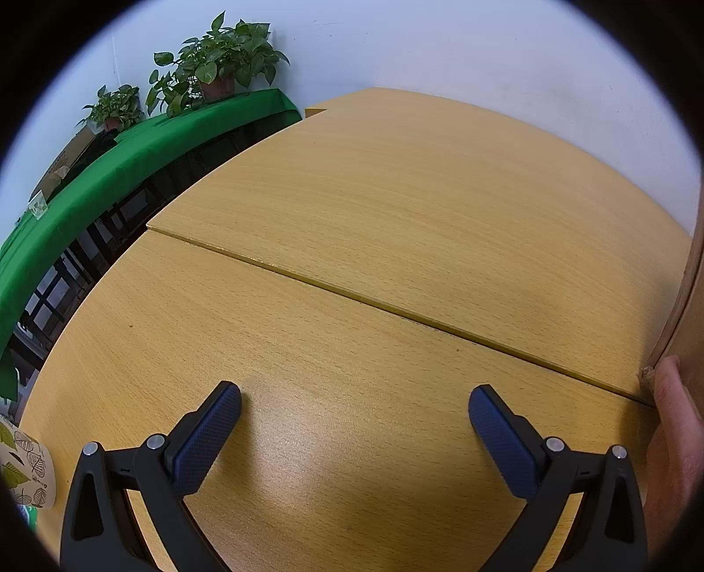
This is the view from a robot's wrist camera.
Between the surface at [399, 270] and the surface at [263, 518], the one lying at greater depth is the surface at [399, 270].
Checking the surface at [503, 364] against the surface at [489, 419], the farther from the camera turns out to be the surface at [503, 364].
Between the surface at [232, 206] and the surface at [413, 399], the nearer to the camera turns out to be the surface at [413, 399].
